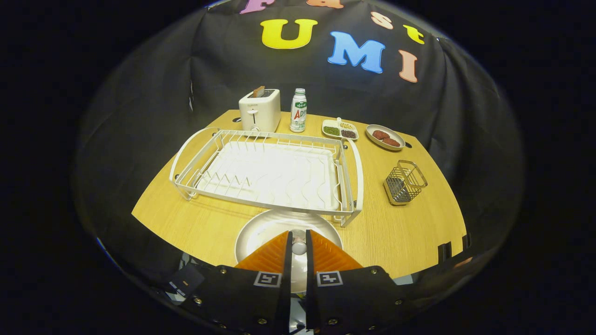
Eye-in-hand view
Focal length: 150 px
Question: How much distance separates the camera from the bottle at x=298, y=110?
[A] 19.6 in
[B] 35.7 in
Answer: A

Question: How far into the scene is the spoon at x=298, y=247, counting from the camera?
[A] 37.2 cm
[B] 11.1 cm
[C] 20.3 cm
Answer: B

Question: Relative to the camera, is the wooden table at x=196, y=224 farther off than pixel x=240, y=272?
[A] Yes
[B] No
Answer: A

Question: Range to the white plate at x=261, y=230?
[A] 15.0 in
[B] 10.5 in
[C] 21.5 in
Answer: B

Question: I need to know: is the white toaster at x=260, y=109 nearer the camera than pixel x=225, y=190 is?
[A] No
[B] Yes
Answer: A

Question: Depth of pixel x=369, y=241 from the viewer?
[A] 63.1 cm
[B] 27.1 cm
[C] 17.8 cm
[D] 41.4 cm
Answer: B

